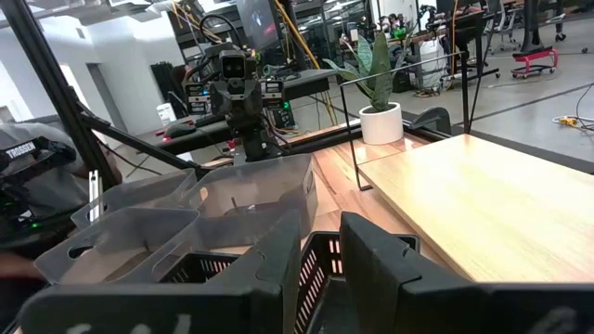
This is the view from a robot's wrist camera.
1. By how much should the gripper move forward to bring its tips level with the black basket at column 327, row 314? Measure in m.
0.134 meters or so.
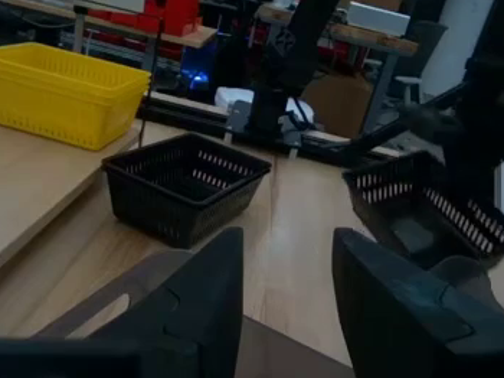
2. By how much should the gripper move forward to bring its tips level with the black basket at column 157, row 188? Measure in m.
0.280 meters or so.
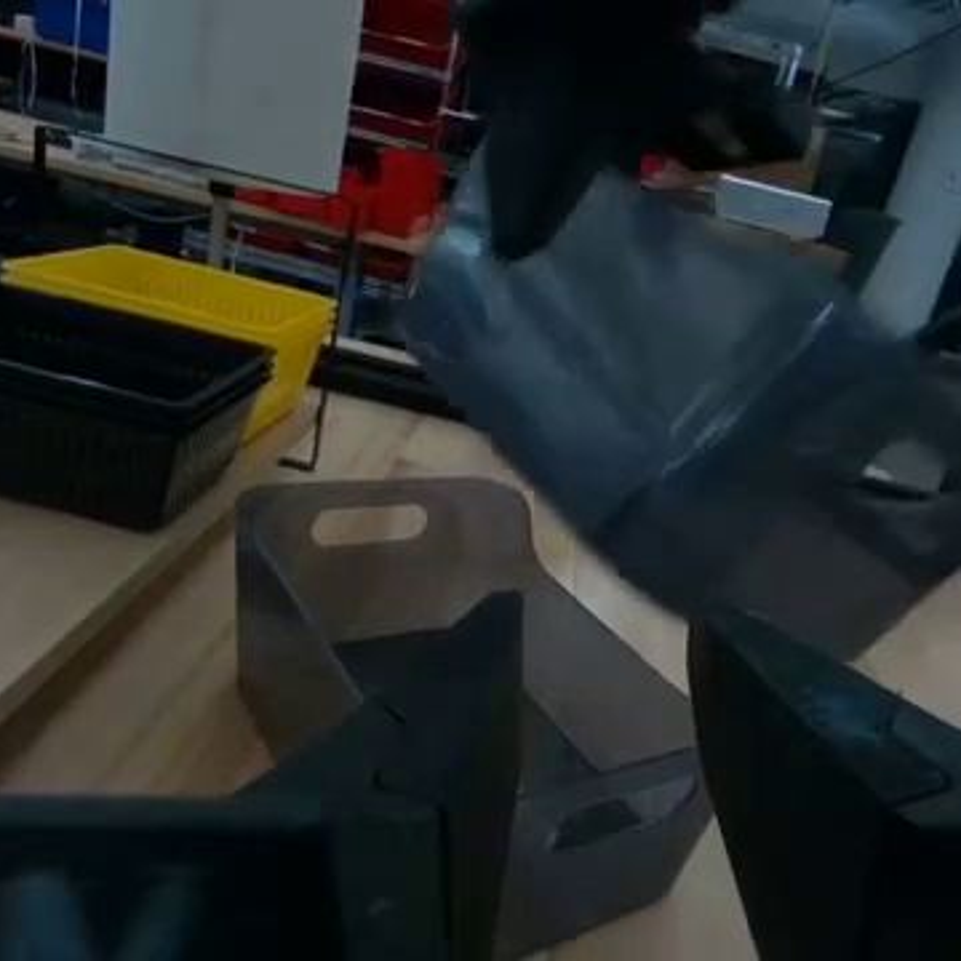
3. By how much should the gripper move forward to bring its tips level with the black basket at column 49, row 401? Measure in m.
0.235 meters or so.
